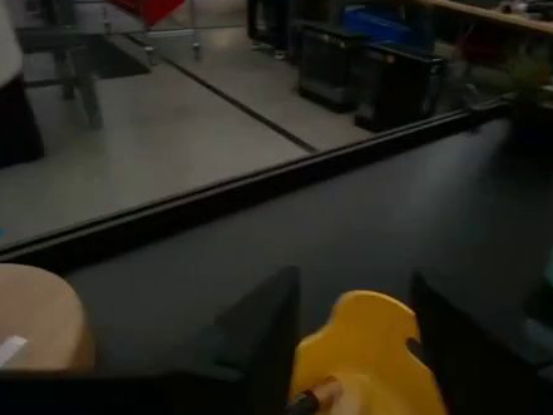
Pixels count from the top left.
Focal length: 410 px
(1) Is distance camera to the point at column 267, row 136 smaller than 5.9 feet?
Solution: no
(2) Tell me the distance from the viewpoint to the point at column 479, row 48. (in feet)
Solution: around 10.1 feet
(3) The point at column 355, row 349 is how far from the camera (feet)?
Solution: around 0.8 feet
(4) Give me the depth of the point at column 179, row 113. (in feet)
Solution: around 8.9 feet
